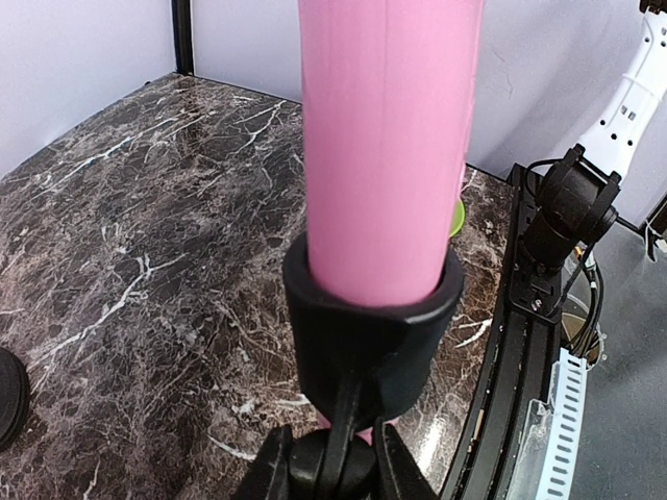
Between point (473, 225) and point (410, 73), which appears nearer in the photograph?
point (410, 73)

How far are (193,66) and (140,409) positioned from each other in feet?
2.43

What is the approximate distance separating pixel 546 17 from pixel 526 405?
506 mm

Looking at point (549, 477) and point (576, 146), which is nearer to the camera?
point (549, 477)

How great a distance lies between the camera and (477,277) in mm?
371

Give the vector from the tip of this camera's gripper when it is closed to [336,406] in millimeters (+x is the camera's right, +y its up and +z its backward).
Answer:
(0, 19, 17)

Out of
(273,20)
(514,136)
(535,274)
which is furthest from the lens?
(273,20)

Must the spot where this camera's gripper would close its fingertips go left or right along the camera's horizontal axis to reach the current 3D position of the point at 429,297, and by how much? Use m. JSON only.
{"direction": "right", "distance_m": 0.020}

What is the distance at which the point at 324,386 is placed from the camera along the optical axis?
0.08 meters

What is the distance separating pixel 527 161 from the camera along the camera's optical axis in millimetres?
532

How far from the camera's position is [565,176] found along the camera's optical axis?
0.956 feet

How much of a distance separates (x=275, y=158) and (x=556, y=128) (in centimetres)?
44.6

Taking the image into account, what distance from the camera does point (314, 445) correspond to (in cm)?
7.7

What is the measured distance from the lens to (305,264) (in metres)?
0.08

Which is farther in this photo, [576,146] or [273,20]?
[273,20]

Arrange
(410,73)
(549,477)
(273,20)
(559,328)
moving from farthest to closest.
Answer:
1. (273,20)
2. (559,328)
3. (549,477)
4. (410,73)

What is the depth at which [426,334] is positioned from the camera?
0.235 ft

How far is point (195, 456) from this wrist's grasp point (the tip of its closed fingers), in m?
0.20

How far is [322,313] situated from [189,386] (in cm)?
24.4

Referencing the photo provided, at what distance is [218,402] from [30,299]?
23.9 centimetres

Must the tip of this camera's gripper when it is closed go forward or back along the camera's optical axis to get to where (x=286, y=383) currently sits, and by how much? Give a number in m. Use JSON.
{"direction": "forward", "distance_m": 0.185}

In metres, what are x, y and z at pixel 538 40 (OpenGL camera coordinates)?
(0.314, 0.311, -0.396)

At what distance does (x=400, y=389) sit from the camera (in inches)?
3.16

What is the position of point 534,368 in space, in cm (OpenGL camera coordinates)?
(20.7, -11.5, -29.9)

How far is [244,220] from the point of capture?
390 mm

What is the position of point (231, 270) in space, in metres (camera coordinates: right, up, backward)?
(-0.091, -0.018, -0.345)

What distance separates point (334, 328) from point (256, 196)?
36.4 centimetres
